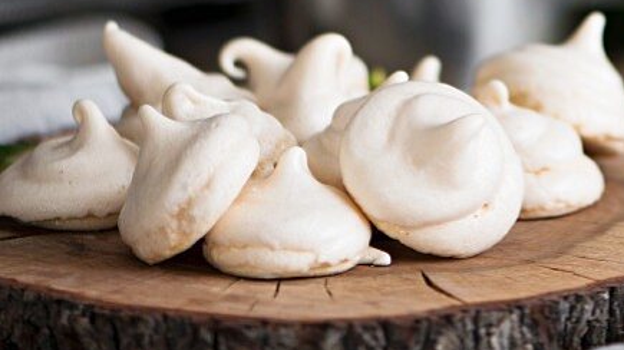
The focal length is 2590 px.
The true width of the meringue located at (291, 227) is 0.04 metres.
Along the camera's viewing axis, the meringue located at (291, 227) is 0.60 metres out.
